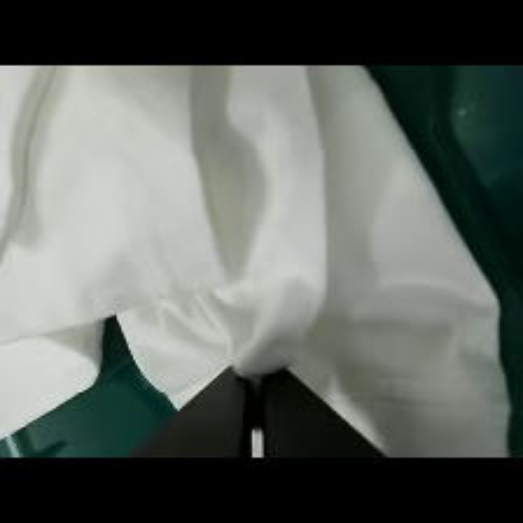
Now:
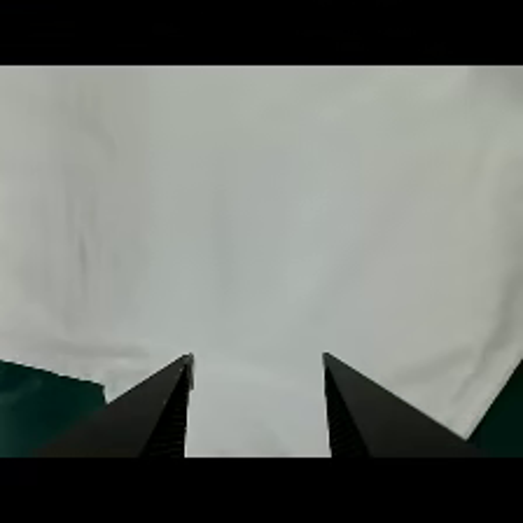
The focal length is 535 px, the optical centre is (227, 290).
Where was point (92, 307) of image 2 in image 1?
out of view
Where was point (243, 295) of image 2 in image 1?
out of view
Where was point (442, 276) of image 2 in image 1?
out of view
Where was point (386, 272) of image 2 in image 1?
out of view
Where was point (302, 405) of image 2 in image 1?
out of view
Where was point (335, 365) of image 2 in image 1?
on the gripper
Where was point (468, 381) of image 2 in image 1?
out of view
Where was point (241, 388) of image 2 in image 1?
out of view
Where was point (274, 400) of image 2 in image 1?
out of view
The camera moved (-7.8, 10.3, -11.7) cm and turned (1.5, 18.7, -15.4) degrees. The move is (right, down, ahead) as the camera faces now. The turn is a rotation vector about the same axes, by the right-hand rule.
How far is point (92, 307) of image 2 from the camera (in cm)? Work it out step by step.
In image 1: out of view, so can't triangulate
Depth ≈ 38.5 cm
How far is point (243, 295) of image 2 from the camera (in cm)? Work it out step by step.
In image 1: out of view, so can't triangulate
Depth ≈ 34.0 cm
